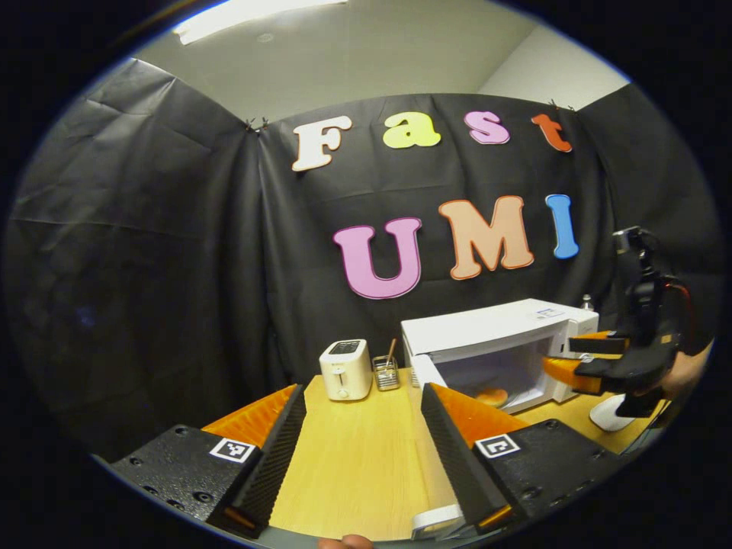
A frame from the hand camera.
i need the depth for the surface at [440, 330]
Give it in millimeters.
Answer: 482 mm
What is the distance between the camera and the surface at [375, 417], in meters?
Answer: 0.503 m
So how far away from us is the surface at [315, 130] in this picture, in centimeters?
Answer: 87.8 cm
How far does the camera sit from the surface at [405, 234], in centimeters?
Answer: 81.0 cm
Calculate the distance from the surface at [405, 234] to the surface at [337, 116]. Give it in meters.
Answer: 0.701 m
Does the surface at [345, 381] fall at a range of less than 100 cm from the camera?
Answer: yes
